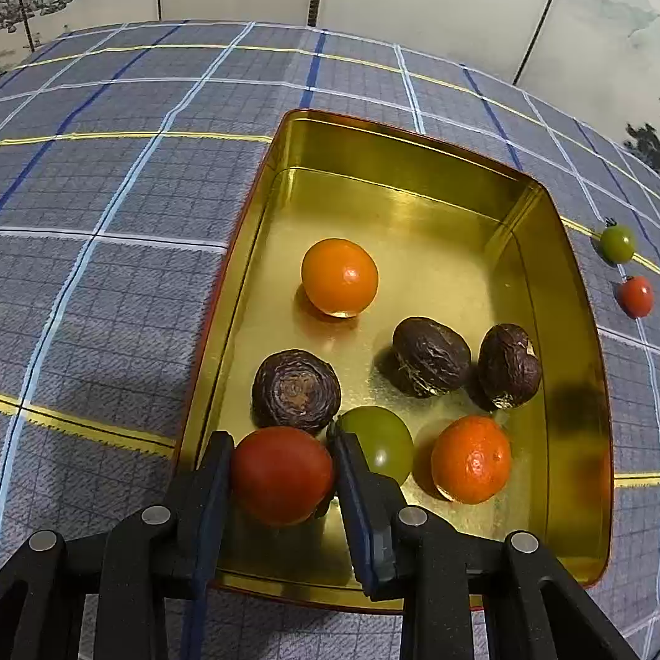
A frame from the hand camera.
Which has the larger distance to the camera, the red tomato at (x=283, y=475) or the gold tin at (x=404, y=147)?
The gold tin
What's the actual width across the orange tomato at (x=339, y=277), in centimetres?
Roughly 3.6 centimetres
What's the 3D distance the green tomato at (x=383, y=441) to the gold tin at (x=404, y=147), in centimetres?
Roughly 17.6 centimetres
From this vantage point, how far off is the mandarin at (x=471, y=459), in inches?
Roughly 5.2 inches
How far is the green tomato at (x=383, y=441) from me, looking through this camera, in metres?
Roughly 0.129 metres
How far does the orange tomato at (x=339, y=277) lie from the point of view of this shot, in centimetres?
Roughly 16.4 centimetres
